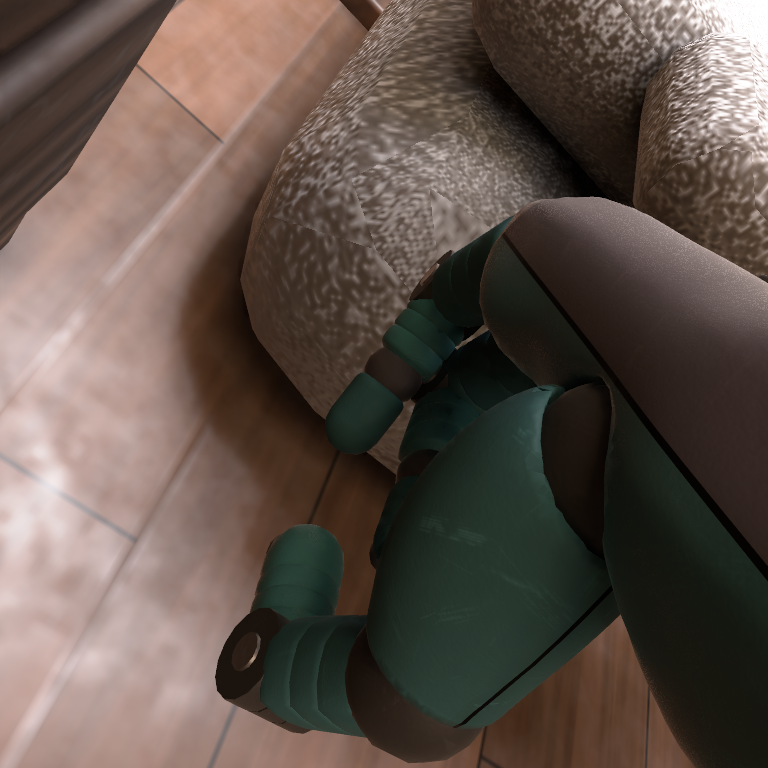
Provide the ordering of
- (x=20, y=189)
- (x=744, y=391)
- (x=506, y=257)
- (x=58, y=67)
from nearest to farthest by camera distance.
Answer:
(x=744, y=391), (x=506, y=257), (x=58, y=67), (x=20, y=189)

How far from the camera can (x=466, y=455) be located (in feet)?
0.292

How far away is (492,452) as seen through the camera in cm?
8.6

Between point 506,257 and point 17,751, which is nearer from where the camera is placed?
point 506,257

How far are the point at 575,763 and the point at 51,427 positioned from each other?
67.1 centimetres

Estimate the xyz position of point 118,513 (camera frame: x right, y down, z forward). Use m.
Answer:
(-0.216, 0.105, 0.597)

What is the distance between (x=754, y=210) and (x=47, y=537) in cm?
52.3

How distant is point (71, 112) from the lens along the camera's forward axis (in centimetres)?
34.4

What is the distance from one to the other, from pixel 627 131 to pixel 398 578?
52.6 centimetres

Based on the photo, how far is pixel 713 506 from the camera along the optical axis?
0.062m

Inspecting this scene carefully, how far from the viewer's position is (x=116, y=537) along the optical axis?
0.589 metres

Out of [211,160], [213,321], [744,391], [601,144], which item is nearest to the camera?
[744,391]

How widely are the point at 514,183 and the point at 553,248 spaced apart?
1.627 feet

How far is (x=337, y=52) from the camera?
105.7 centimetres

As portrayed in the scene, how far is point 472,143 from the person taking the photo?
576 millimetres

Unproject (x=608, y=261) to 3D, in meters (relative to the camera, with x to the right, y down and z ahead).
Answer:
(0.029, -0.016, 0.097)

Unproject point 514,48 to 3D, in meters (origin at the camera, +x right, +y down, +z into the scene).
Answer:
(0.094, -0.242, 0.530)

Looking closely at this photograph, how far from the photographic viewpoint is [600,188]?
24.33 inches

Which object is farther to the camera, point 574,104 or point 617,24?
point 574,104

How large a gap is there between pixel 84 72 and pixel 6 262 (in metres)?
0.362

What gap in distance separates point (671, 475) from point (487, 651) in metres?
0.035

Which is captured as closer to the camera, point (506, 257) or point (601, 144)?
point (506, 257)

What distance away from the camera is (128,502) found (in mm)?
606
